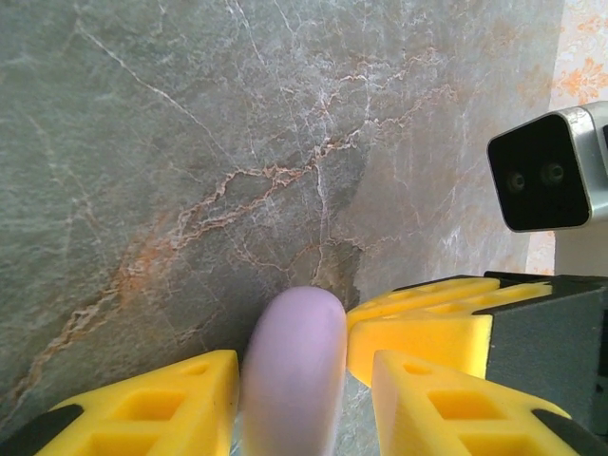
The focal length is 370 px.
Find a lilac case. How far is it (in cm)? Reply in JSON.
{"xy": [289, 333], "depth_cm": 8.8}
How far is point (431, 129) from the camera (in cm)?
18.7
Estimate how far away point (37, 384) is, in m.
0.07
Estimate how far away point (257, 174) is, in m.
0.10
